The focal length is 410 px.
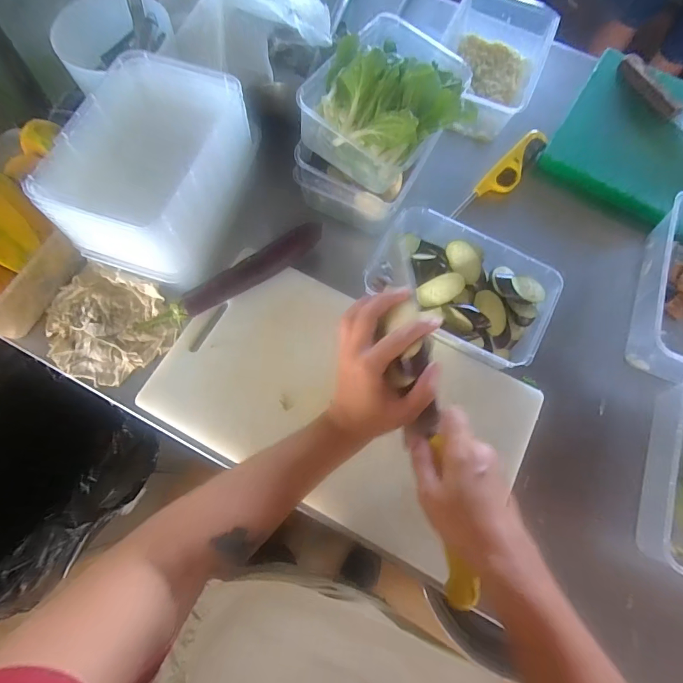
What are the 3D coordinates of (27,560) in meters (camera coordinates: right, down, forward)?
(-0.520, 0.364, 0.673)

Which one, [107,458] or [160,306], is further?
[107,458]

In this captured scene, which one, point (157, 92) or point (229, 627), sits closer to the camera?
point (229, 627)

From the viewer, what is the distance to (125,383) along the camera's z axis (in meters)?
0.499

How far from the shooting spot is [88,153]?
1.507ft

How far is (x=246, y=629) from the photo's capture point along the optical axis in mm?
214

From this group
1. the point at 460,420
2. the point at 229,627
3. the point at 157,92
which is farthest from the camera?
the point at 157,92

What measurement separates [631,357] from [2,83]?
1.031 metres

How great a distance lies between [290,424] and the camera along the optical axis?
0.477 meters

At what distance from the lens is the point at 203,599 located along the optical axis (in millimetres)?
229

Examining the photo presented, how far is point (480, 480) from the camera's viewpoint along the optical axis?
31.3cm

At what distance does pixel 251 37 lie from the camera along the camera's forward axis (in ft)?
2.007

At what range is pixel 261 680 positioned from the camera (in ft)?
0.635

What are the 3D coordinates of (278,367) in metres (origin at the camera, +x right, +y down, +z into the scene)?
(-0.078, 0.032, 0.499)

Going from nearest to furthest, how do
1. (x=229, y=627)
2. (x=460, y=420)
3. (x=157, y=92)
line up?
1. (x=229, y=627)
2. (x=460, y=420)
3. (x=157, y=92)

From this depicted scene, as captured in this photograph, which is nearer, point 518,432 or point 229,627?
point 229,627

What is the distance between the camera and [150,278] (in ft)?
1.662

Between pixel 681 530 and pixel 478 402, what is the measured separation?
27.9 cm

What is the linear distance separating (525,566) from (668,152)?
687 millimetres

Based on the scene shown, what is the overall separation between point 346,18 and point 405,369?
712 millimetres

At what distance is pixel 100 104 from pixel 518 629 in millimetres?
637

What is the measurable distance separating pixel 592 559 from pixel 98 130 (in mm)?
749

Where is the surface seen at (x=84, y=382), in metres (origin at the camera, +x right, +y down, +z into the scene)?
(-0.317, 0.051, 0.500)
